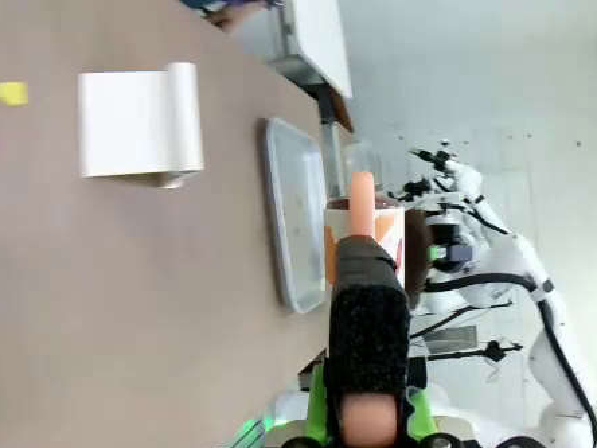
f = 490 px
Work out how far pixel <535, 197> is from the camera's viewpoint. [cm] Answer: 335.7
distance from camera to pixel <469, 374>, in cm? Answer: 314.3
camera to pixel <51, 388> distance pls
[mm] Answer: 351
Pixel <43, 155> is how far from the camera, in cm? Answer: 37.6
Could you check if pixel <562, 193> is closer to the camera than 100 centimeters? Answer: no
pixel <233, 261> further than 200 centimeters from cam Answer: no
